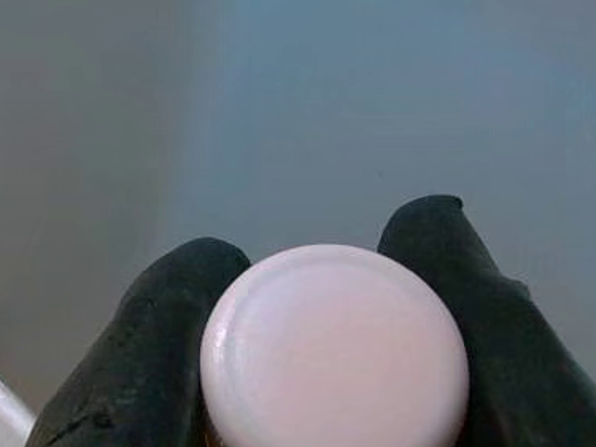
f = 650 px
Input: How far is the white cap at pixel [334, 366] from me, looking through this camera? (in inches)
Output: Estimated at 2.6 inches.
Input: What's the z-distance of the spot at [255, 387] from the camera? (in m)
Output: Depth: 0.064 metres.
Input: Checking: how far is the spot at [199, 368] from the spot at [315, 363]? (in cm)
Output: 1.2 centimetres
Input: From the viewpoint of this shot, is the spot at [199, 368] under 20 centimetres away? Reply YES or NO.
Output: YES
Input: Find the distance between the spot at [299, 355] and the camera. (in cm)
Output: About 6.6 centimetres from the camera.
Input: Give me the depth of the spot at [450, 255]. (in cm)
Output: Its depth is about 8.2 centimetres.
